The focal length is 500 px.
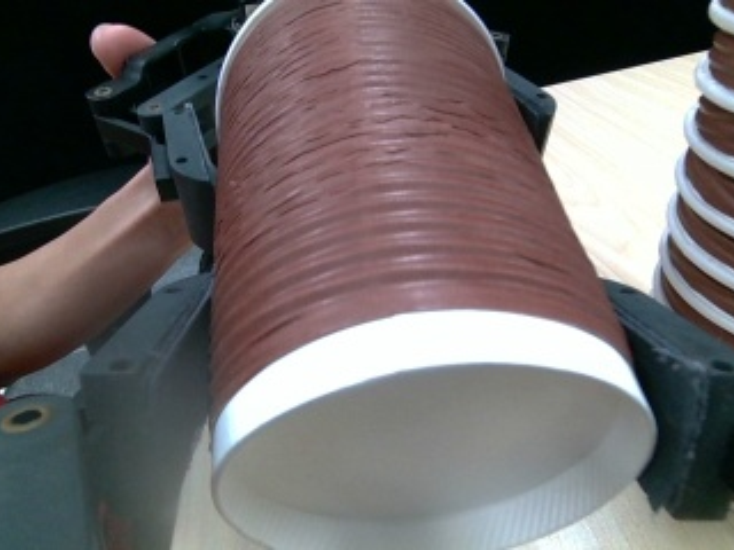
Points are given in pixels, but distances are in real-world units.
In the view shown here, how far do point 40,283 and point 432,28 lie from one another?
283 millimetres

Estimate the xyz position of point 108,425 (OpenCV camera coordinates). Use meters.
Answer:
(-0.034, 0.020, 0.064)

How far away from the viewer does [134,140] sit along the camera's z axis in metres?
0.139

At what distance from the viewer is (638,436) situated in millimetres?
69

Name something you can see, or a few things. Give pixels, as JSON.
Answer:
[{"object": "white base ring", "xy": [436, 448]}]

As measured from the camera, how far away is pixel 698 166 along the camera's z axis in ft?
0.454

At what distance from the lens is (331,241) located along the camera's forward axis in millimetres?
78

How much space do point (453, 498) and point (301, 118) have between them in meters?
0.073

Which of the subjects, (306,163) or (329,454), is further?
(306,163)

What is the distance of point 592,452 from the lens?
7.4 centimetres

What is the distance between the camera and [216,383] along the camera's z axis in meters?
0.066

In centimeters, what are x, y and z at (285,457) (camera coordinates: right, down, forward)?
(-1.0, 2.3, 6.3)

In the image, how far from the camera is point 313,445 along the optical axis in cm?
6.2

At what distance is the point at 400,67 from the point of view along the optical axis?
3.50 inches

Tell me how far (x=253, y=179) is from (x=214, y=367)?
0.133ft

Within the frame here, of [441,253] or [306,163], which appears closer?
[441,253]

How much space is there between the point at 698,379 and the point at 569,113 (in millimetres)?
437

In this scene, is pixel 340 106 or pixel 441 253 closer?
pixel 441 253
